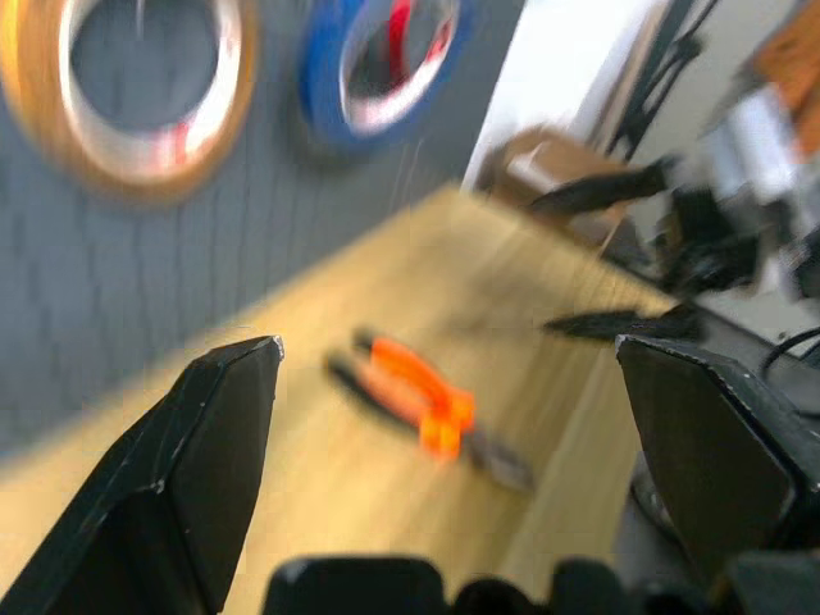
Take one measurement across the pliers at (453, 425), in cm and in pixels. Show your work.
True size ≈ 14.4 cm
Edges: (353, 352), (533, 483)
Apparent size = √((533 - 353)² + (483 - 352)²) = 223 px
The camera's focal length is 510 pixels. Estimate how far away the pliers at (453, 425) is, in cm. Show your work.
Distance = focal length × true size / apparent size = 510 × 14.4 / 223 = 32.9 cm
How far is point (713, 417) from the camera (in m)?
0.074
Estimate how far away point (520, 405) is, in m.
0.352
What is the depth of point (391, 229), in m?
0.461
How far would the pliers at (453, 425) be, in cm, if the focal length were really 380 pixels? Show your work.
Distance = focal length × true size / apparent size = 380 × 14.4 / 223 = 24.5 cm
